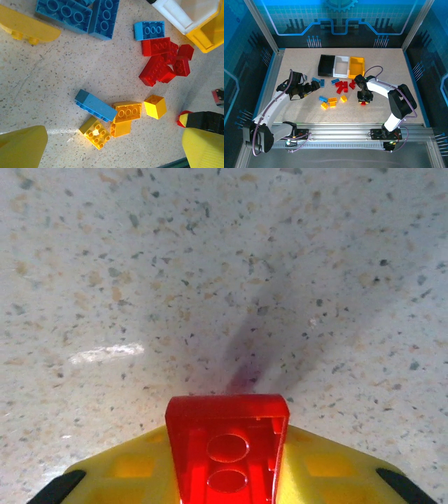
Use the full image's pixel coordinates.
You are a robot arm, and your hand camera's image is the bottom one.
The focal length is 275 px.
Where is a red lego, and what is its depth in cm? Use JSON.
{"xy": [227, 437], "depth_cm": 7.5}
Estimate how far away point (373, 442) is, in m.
0.121
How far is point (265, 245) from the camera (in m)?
0.076
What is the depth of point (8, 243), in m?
0.073
